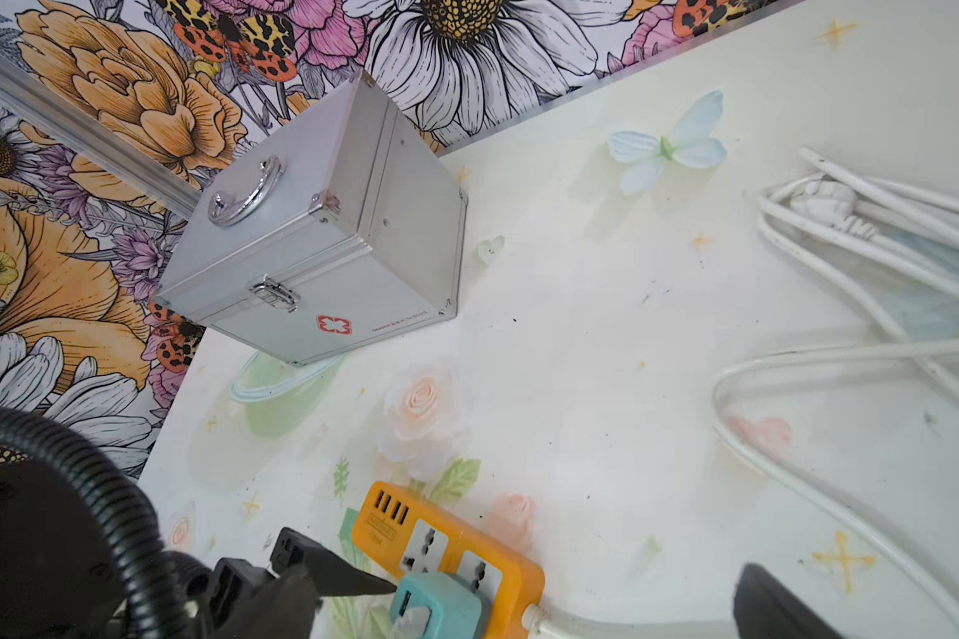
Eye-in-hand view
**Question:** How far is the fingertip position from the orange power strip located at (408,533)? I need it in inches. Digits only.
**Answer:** 9.9

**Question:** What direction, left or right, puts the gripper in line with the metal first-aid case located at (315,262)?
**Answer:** left

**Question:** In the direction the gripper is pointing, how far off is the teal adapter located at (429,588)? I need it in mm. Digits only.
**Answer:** 97

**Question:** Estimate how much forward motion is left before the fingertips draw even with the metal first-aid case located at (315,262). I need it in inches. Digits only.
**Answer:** 11.6

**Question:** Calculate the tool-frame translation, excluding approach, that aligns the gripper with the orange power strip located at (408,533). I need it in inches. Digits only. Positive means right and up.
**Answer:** [-3.4, -6.8]

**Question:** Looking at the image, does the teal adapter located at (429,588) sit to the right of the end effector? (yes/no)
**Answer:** No.

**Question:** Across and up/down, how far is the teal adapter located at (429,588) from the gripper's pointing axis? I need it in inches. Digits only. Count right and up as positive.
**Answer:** [-2.2, -5.5]

